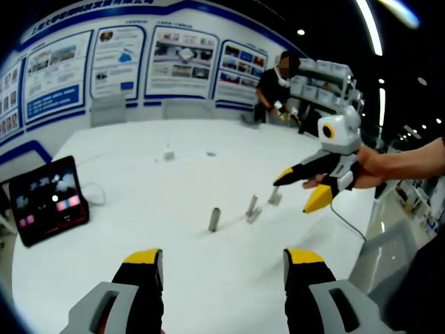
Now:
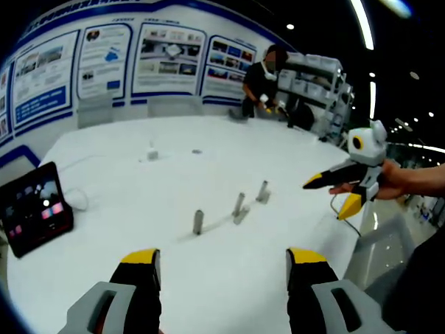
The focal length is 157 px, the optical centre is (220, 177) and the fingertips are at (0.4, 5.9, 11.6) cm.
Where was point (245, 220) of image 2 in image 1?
[258, 220]
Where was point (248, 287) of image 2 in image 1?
[258, 283]
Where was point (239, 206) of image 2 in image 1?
[253, 206]
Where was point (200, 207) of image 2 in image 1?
[217, 205]
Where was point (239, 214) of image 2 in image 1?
[252, 214]
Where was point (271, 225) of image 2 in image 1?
[281, 226]
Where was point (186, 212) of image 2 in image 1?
[202, 211]
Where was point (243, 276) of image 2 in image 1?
[254, 272]
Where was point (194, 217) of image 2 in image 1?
[211, 214]
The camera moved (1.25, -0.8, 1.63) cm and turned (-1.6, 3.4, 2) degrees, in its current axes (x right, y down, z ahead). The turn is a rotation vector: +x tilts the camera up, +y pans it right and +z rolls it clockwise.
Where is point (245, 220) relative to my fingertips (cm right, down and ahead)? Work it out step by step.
Match in image 1: (258, 220)
Lens distortion: small
Without the rotation = (258, 220) rotated by (1.6, -3.4, -2) degrees = (249, 214)
Shift in y = 214 - 220 = -6 px, too small to triangulate
Depth by eye ≈ 32.9 cm
Right of the camera ≈ 5.5 cm
Down from the camera ≈ 9.3 cm
Offset = (right, down, depth) - fingertips = (5.5, 9.3, 32.9) - (0.4, 5.9, 11.6) = (5.1, 3.4, 21.3) cm
If I closed now, would that point be between the fingertips? no
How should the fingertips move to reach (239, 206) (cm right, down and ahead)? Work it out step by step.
Match in image 1: (253, 206)
Lens distortion: small
Without the rotation = (253, 206) rotated by (1.6, -3.4, -2) degrees = (244, 200)
Shift in y = 200 - 206 = -6 px, too small to triangulate
Depth by eye ≈ 32.1 cm
Right of the camera = (x - centre x) × depth / focal length = (239 - 220) × 32.1 / 157 = 3.9 cm
Down from the camera = (y - centre y) × depth / focal length = (206 - 177) × 32.1 / 157 = 5.9 cm
Offset = (right, down, depth) - fingertips = (3.9, 5.9, 32.1) - (0.4, 5.9, 11.6) = (3.5, 0.0, 20.5) cm
If I closed now, would that point be between the fingertips? no
